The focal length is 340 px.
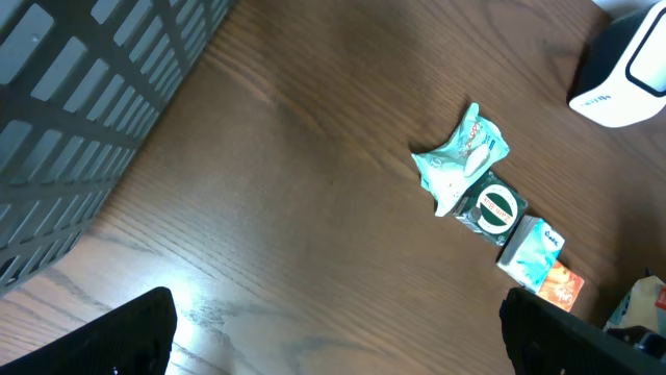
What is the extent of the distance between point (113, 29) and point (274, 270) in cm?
25.2

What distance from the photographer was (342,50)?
367 millimetres

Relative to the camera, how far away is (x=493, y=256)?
1.352ft

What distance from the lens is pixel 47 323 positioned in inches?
11.89

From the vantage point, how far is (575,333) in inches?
2.59

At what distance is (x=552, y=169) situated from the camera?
1.419 feet

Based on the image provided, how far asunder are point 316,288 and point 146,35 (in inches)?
10.67

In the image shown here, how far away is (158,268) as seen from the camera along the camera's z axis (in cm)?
32.4

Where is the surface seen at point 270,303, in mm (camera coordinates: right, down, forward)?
(-68, 119, 349)

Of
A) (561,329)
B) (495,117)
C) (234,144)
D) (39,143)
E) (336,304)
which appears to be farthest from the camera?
(495,117)

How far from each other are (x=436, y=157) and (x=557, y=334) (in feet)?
1.011

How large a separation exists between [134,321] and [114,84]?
0.550 feet

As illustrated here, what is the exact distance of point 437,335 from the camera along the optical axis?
0.394m

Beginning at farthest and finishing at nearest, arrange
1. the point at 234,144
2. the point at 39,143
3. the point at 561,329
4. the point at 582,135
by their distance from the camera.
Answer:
the point at 582,135 > the point at 234,144 > the point at 39,143 > the point at 561,329

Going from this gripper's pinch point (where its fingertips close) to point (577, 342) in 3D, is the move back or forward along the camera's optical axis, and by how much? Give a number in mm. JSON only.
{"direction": "back", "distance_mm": 31}

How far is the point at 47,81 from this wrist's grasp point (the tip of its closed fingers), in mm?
149

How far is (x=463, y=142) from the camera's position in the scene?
37.4cm

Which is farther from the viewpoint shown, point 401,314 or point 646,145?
point 646,145

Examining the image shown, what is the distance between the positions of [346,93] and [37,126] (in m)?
0.273

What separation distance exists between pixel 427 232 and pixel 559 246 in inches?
6.22

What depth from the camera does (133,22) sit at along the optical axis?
175 mm

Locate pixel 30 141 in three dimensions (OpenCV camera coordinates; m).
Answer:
(-0.137, -0.021, 0.150)

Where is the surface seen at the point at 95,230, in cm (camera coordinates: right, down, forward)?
(-22.3, 3.9, 31.0)

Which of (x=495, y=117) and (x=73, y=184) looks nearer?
(x=73, y=184)

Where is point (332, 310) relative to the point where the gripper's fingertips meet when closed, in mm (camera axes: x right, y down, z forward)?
(-3, 98, 270)

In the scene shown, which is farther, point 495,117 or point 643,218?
point 643,218

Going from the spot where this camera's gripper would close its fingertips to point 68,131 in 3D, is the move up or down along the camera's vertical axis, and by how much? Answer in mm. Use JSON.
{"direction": "up", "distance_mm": 63}
